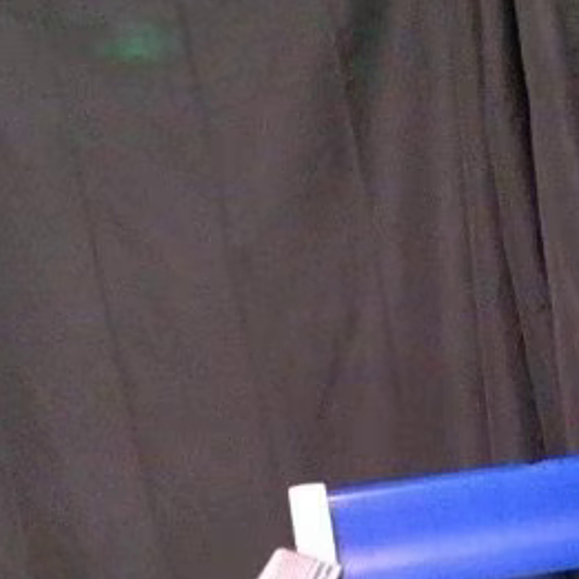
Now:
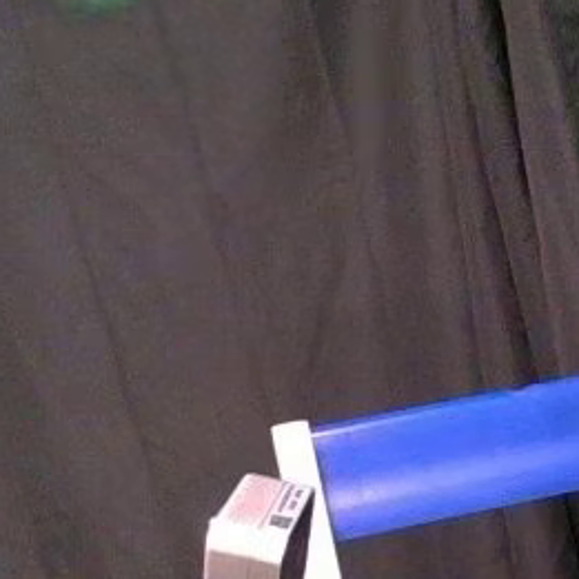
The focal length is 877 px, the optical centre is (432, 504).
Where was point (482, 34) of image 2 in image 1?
[507, 112]
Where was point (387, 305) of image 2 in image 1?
[398, 363]
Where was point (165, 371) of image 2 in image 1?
[174, 416]
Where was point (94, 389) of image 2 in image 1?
[103, 429]
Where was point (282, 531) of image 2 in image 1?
out of view
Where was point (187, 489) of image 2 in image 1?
[188, 533]
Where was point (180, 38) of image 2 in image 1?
[213, 97]
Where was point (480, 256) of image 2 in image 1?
[493, 322]
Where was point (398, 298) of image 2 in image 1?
[409, 358]
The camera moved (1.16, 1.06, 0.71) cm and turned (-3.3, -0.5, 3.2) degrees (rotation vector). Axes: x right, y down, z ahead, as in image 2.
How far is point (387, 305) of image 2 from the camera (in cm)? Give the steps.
Same point in image 1: (398, 363)
Lens distortion: small
Corrected for the turn = (398, 363) rotated by (3.3, 0.5, -3.2) degrees = (396, 313)
Shift in x = 396 - 387 = 9 px, too small to triangulate
Depth ≈ 113.4 cm
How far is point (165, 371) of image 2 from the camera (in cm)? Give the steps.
Same point in image 1: (174, 416)
Lens distortion: small
Corrected for the turn = (174, 416) rotated by (3.3, 0.5, -3.2) degrees = (175, 379)
Shift in x = 175 - 165 = 10 px
Pixels from centre = 175 - 432 = -257 px
Depth = (focal length * move right - pixels from centre * move ahead) / shift = (877 * 1.16 - (-257) * 0.71) / 10 = (1017.32 - (-182.47)) / 10 = 1199.79 / 10 = 120.0 cm
